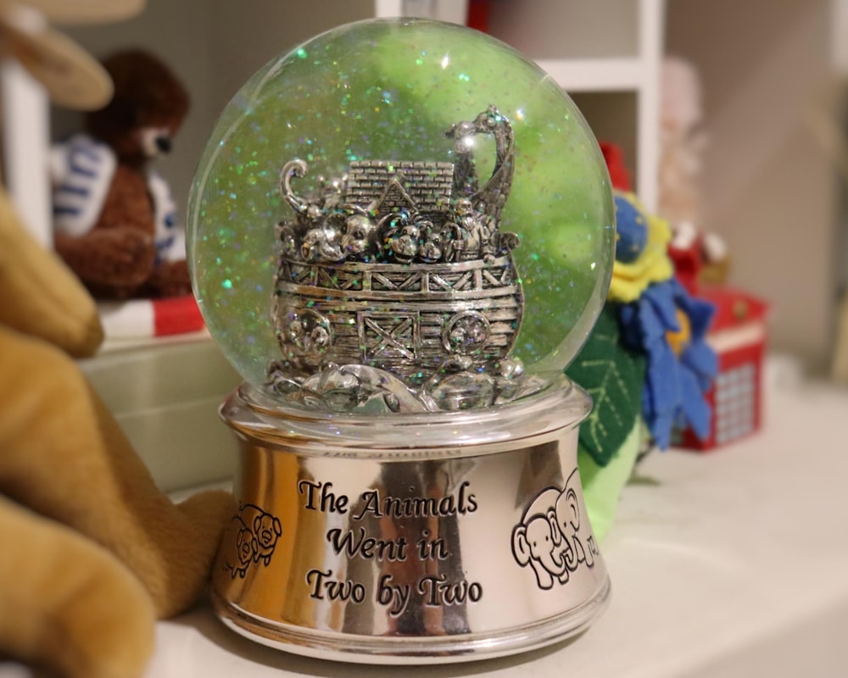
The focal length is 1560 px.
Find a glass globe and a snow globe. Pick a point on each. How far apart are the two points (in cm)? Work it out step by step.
Glass globe: at (401, 222), depth ~ 37.4 cm
Snow globe: at (402, 344), depth ~ 37.4 cm
Gap across the image ~ 2.9 cm
Depth gap = 37.4 - 37.4 = 0.0 cm
Total distance = sqrt(gap across the image**2 + depth gap**2) = sqrt(2.9**2 + 0.0**2) = 2.9 cm
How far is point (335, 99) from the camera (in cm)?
39.2
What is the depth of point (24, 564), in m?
0.343
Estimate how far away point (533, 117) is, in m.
0.395
